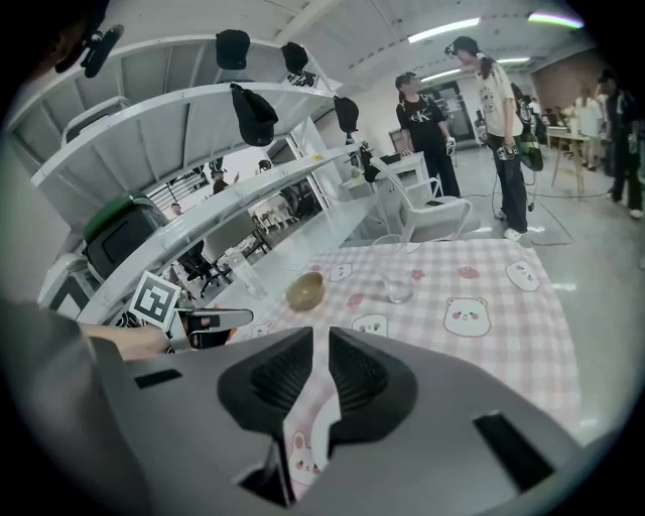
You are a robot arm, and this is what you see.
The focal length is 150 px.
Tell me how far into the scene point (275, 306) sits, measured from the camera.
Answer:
roughly 18.5 inches
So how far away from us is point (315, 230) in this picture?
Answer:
roughly 42.1 inches
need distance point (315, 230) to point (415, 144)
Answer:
roughly 58.7 inches
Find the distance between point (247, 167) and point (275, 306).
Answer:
roughly 162.0 inches
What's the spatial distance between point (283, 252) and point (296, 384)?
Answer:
roughly 35.4 inches
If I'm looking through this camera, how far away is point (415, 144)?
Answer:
roughly 51.0 inches
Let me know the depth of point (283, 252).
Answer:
roughly 36.9 inches
